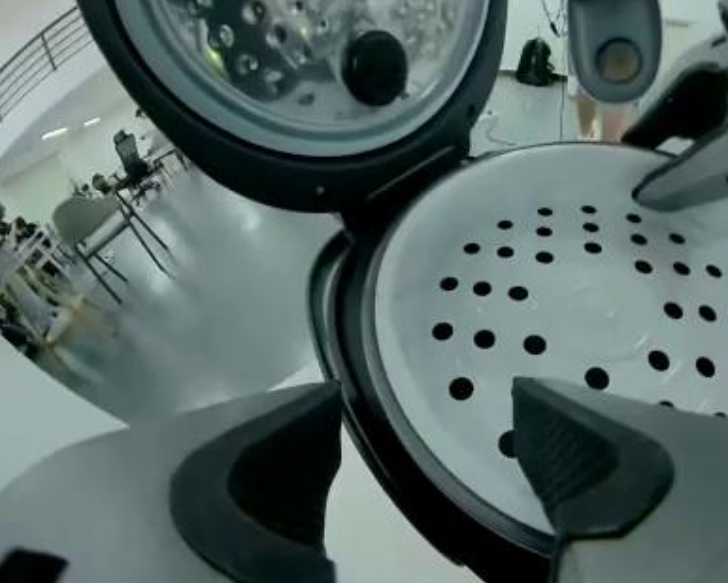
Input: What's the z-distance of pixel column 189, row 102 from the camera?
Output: 0.099 meters.
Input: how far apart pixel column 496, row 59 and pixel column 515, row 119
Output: 2.207 meters.
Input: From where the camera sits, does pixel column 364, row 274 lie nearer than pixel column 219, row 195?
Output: Yes.
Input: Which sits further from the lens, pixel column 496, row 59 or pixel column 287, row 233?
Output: Pixel column 287, row 233.
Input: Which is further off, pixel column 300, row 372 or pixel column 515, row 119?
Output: Pixel column 515, row 119.
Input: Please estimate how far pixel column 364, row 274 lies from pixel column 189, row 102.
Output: 0.118 meters.
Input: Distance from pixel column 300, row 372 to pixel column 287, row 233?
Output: 1.529 meters.
